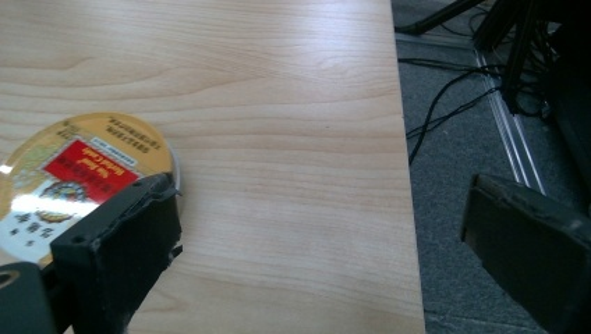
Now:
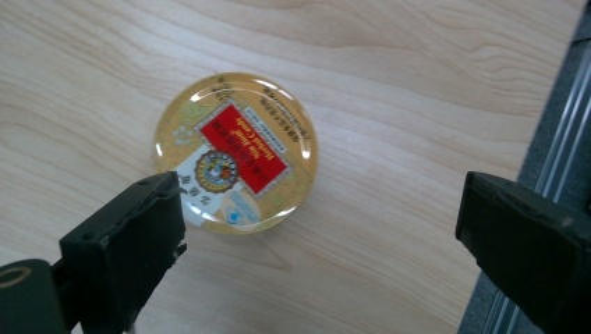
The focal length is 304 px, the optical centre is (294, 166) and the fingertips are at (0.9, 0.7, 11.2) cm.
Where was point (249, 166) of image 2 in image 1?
[98, 186]
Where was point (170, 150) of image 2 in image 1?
[8, 194]
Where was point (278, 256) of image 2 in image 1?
[166, 295]
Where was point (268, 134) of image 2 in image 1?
[116, 153]
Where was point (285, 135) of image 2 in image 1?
[134, 150]
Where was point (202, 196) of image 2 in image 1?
[44, 229]
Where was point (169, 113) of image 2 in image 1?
[10, 162]
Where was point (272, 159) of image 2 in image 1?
[123, 173]
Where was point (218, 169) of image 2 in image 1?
[63, 198]
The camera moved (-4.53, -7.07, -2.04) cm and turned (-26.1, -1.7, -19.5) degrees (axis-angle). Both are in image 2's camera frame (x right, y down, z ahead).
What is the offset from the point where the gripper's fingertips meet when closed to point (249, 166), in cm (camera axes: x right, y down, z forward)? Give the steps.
In image 1: (98, 186)
Lens distortion: small
Corrected for the turn = (98, 186) rotated by (26.1, 1.7, 19.5) degrees = (116, -32)
Disparity in y = -32 − 166 = -198 px
Pixels from centre = -32 − 166 = -198 px
Depth = (focal length × move down − pixels from centre × move ahead) / disparity = (304 × (-7.07) − (-198) × (-2.04)) / (-198) = (-2149.28 − 403.92) / (-198) = -2553.2 / (-198) = 12.9 cm
Right of the camera = (x − centre x) × depth / focal length = (249 − 294) × 12.9 / 304 = -1.9 cm
Down from the camera = (y − centre y) × depth / focal length = (166 − 166) × 12.9 / 304 = 0.0 cm
From the fingertips = (right, down, depth) − fingertips = (-1.9, 0.0, 12.9) − (0.9, 0.7, 11.2) = (-2.8, -0.7, 1.7) cm
Would closing now pinch that exact spot? no
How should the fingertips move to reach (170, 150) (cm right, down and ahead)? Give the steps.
In image 1: (8, 194)
Lens distortion: small
Corrected for the turn = (8, 194) rotated by (26.1, 1.7, 19.5) degrees = (18, -58)
Disparity in y = -58 − 150 = -208 px
Pixels from centre = -58 − 166 = -224 px
Depth = (focal length × move down − pixels from centre × move ahead) / disparity = (304 × (-7.07) − (-224) × (-2.04)) / (-208) = (-2149.28 − 456.96) / (-208) = -2606.24 / (-208) = 12.5 cm
Right of the camera = (x − centre x) × depth / focal length = (170 − 294) × 12.5 / 304 = -5.1 cm
Down from the camera = (y − centre y) × depth / focal length = (150 − 166) × 12.5 / 304 = -0.7 cm
From the fingertips = (right, down, depth) − fingertips = (-5.1, -0.7, 12.5) − (0.9, 0.7, 11.2) = (-6.0, -1.4, 1.3) cm
Would closing now pinch that exact spot? no
